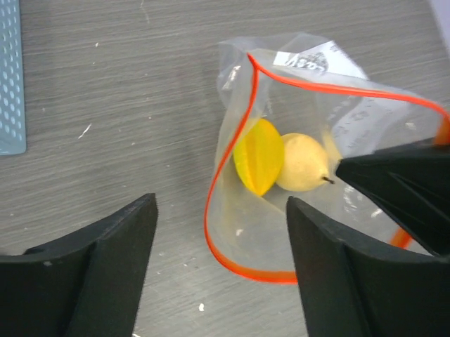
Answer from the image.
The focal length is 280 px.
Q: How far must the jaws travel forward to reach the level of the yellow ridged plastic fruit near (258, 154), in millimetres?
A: 148 millimetres.
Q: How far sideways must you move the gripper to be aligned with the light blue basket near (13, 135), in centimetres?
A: Left: 25.0 centimetres.
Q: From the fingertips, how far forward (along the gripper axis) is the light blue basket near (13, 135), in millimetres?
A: 154 millimetres.
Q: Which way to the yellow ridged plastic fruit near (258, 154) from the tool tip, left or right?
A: Right.
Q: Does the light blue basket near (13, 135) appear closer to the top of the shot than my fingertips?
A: Yes.
